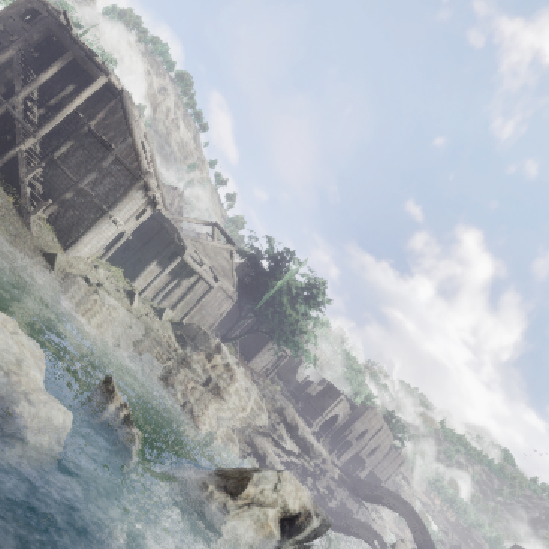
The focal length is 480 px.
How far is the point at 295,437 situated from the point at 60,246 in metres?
27.5

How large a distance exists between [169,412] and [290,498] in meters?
10.8

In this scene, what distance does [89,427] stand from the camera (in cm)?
1490

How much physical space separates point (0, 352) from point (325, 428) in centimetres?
5771

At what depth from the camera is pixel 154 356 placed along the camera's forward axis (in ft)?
101

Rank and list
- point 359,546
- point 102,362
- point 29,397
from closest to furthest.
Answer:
point 29,397
point 102,362
point 359,546

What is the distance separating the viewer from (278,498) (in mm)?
16364

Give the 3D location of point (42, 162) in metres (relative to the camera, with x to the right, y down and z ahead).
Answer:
(-12.88, -6.01, 27.67)

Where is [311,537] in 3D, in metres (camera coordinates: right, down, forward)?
(1.56, 11.13, 18.94)

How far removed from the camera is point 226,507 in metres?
14.9

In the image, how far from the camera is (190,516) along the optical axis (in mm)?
14841

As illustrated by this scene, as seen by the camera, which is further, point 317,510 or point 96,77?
point 96,77

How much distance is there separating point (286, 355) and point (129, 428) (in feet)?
155

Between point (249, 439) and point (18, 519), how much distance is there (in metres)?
31.2

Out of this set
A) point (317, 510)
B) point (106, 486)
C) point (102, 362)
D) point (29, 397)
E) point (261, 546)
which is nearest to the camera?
point (29, 397)

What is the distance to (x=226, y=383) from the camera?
3503cm

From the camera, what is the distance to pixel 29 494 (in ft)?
33.5

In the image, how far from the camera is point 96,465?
552 inches

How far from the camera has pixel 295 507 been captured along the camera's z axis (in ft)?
57.2

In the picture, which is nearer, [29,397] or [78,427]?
[29,397]

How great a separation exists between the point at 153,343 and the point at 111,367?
8834mm

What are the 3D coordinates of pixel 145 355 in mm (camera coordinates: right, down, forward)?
(-7825, 5060, 28773)
